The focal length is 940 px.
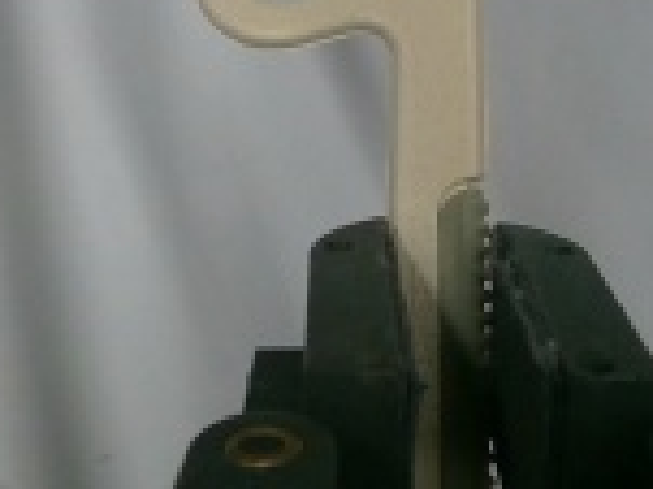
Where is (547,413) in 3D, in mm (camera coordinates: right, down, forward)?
(17, 13, 72)

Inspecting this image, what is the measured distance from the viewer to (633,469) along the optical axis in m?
0.071

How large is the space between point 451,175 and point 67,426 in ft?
0.291

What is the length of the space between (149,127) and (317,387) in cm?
9.8

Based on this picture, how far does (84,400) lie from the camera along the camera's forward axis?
153mm

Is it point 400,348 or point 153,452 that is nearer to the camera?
point 400,348

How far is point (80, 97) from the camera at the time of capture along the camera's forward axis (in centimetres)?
16.4

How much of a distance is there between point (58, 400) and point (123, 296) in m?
0.019

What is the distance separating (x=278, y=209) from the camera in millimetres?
158

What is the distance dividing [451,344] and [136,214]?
8.3cm

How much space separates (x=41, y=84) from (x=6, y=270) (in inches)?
1.29

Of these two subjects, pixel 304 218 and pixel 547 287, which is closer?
pixel 547 287

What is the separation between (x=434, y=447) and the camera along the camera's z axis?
0.086 metres

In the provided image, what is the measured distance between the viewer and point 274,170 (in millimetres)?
160

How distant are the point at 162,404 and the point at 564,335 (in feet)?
0.299

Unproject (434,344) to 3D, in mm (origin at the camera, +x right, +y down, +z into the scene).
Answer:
(10, 9, 89)

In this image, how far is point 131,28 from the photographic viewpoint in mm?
166

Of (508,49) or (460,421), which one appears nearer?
(460,421)

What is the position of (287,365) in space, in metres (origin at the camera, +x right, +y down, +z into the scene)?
(-0.004, 0.011, 0.087)

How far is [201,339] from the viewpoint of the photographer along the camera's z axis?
0.506 ft

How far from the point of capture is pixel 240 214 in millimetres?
158
